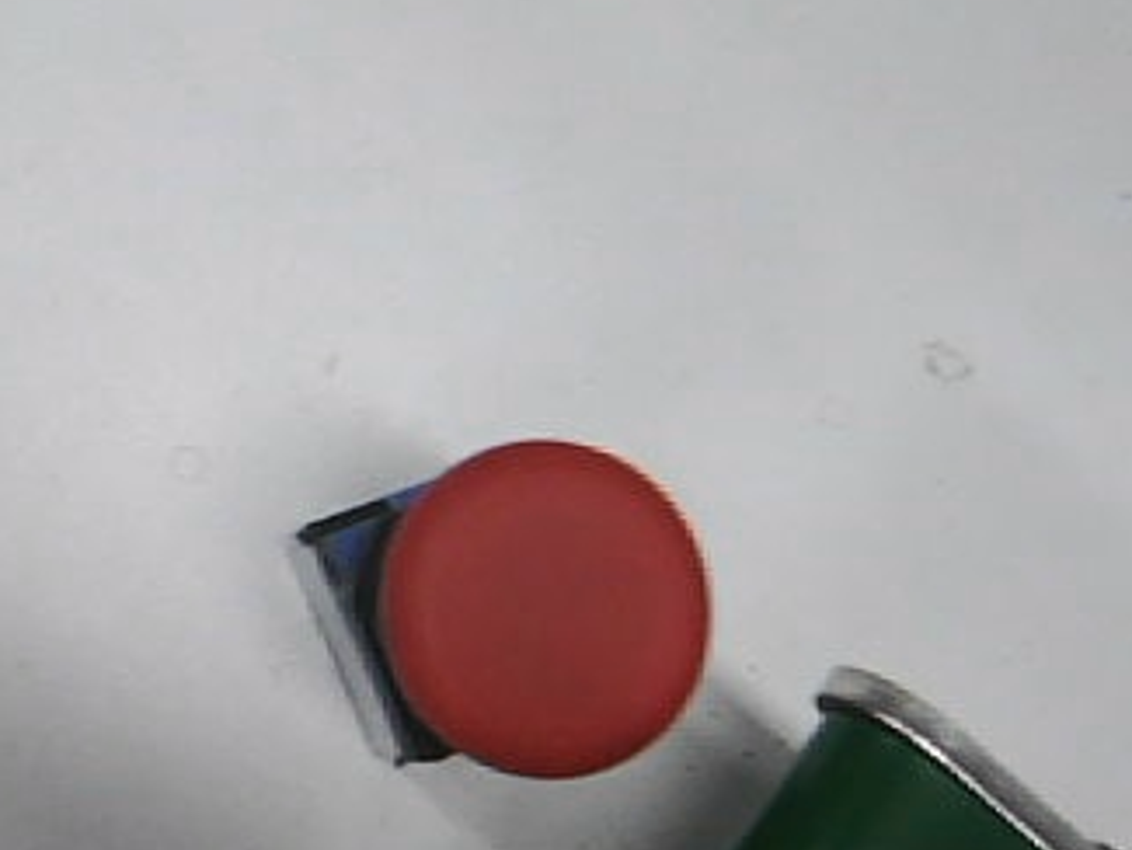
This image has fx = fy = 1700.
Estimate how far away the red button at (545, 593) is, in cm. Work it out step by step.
Actual size ≈ 3.7 cm
Edges: (545, 444), (545, 775)
Size in the image = 775 - 444 = 331 px
Depth = focal length · actual size / size in the image = 1700 · 3.7 / 331 = 19.0 cm
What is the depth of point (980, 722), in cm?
29.3
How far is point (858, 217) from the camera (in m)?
0.286
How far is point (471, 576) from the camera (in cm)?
18.6
